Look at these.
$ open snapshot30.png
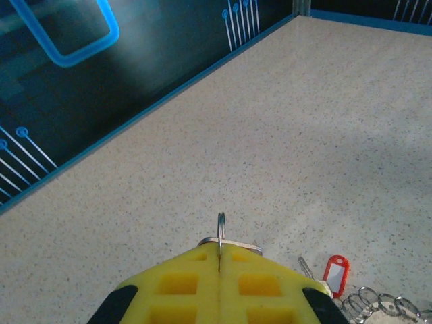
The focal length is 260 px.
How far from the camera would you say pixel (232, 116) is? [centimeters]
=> Roughly 50.2 cm.
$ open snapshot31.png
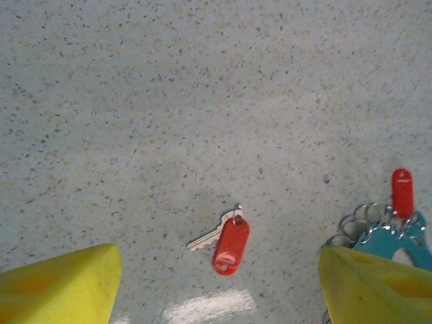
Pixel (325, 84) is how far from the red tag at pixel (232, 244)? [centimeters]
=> ~16.8 cm
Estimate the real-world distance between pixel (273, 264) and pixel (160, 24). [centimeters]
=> I'd say 22.3 cm.
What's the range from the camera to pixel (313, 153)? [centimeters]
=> I'd say 23.7 cm.
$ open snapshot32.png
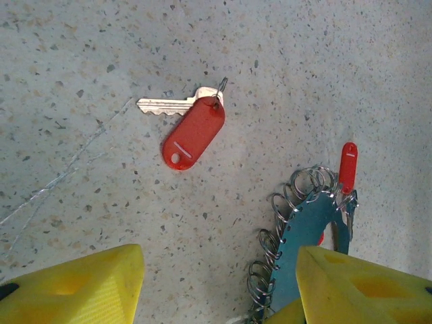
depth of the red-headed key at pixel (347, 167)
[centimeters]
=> About 24.6 cm.
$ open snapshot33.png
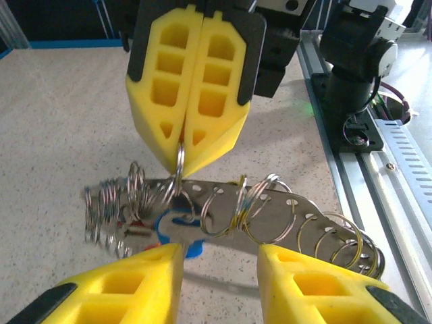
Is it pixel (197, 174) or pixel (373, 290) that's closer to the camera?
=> Should be pixel (373, 290).
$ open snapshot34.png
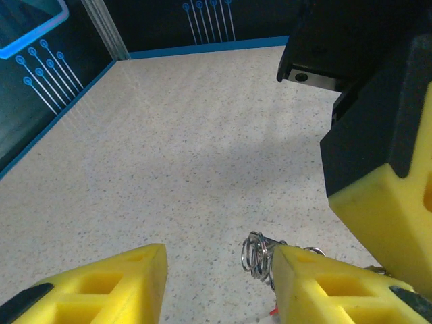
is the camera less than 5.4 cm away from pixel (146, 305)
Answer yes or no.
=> No
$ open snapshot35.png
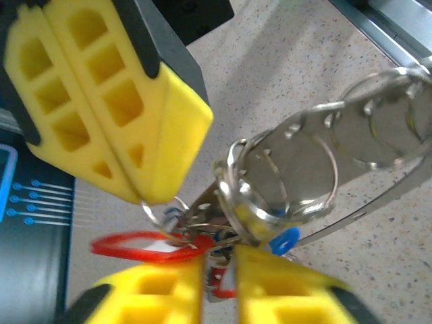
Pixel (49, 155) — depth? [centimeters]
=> The depth is 7.8 cm.
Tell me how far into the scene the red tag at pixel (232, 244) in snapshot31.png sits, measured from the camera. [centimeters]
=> I'd estimate 21.4 cm.
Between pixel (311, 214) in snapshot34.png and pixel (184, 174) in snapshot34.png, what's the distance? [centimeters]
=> Roughly 18.3 cm.
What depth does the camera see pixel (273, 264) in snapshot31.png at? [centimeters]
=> I'd say 22.4 cm.
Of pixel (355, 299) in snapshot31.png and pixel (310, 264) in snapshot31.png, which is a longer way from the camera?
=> Pixel (310, 264) in snapshot31.png is more distant.
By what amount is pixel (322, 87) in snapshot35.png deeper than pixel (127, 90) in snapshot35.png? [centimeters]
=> 18.7 cm farther.
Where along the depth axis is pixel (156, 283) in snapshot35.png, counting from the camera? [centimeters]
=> Around 7.3 cm.
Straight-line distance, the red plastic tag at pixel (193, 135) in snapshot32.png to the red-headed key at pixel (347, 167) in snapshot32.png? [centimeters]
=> Somewhere around 16.8 cm.
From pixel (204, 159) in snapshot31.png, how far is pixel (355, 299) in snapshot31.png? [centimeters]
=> Around 15.8 cm, point to point.
